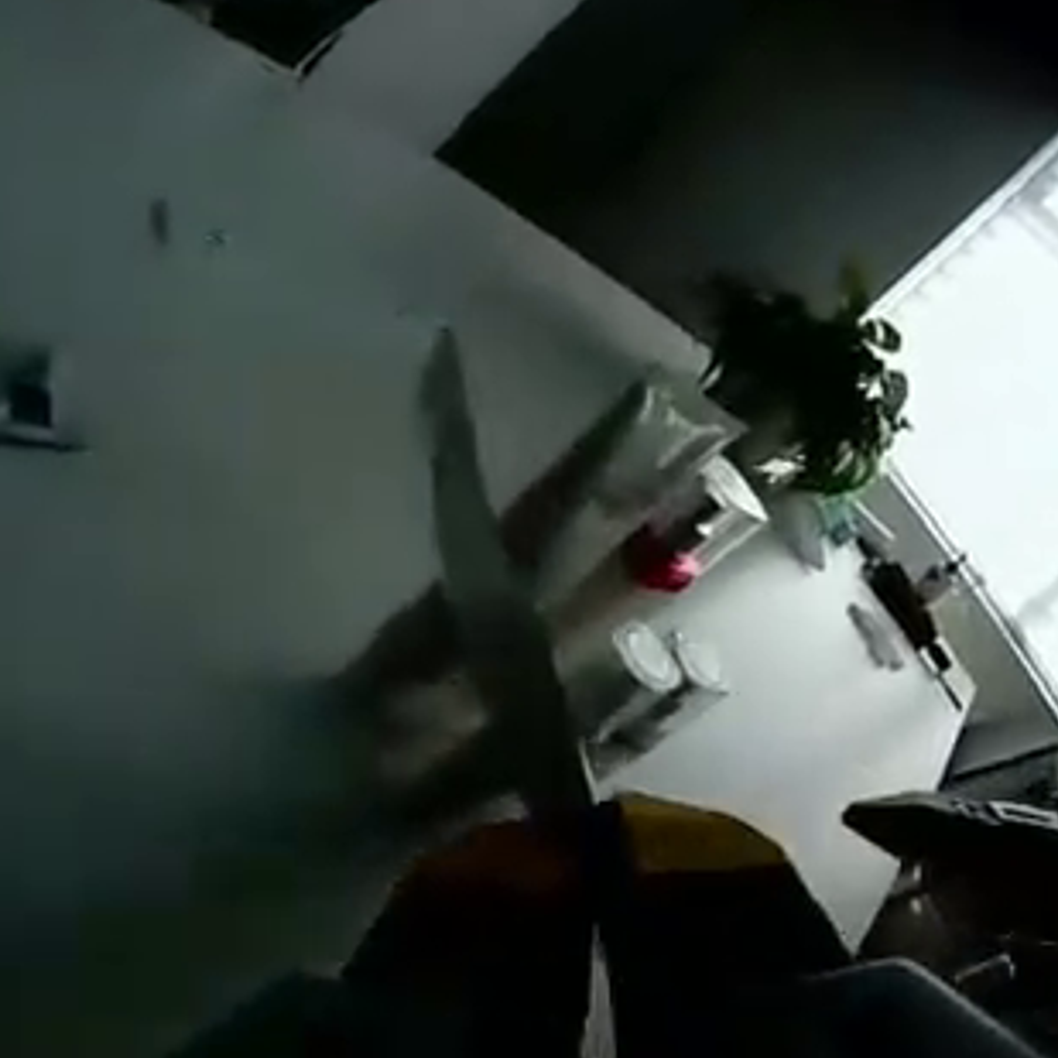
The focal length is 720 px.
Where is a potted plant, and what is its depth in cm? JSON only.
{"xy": [813, 385], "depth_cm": 100.7}
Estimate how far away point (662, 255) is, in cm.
291.8
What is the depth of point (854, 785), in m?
0.60
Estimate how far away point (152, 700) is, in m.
0.20
